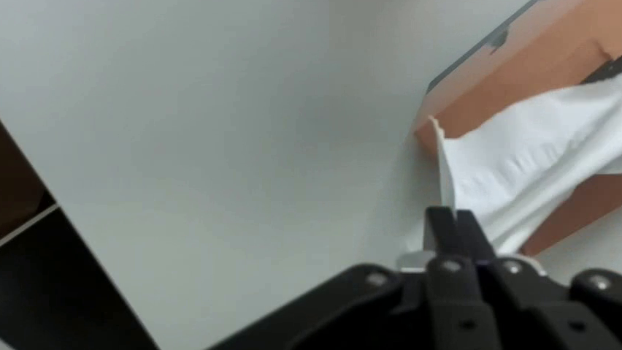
deeper of point (176, 302) and point (409, 74) = point (176, 302)
deeper of point (571, 63) and point (583, 327) = point (571, 63)
deeper of point (183, 338) and point (464, 202) = point (183, 338)
